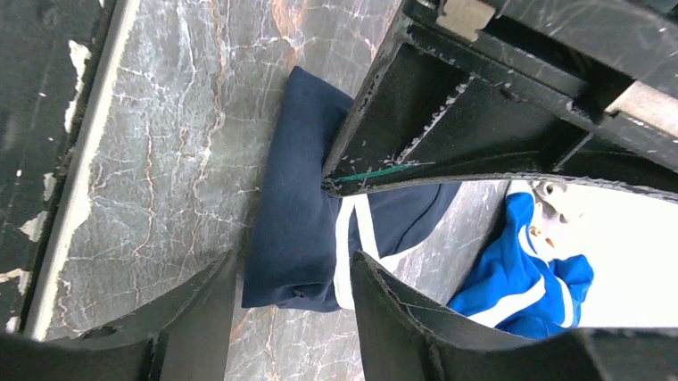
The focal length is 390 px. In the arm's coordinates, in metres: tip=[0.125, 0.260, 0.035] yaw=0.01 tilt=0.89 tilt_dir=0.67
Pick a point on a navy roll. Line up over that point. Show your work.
Navy roll: at (301, 223)
Going straight down, the gripper lands at: (280, 251)
Offset right in the picture ≈ 0.011 m
Offset up in the picture ≈ 0.009 m
Picture right, in the arm's axes = (cos(yaw), sin(yaw)) = (cos(0.01), sin(0.01)) = (1.000, 0.010)
Picture up, in the arm's axes = (-sin(yaw), cos(yaw)) = (-0.010, 1.000)
Move = offset right × picture right + offset up × picture up = 0.011 × (1.000, 0.010) + 0.009 × (-0.010, 1.000) = (0.011, 0.009) m
New position = tip + move = (0.125, 0.260) + (0.011, 0.009) = (0.136, 0.269) m
Distance to move = √(0.011² + 0.009²) = 0.014 m
Lined up already (within 0.02 m)? 0.014 < 0.02, so yes
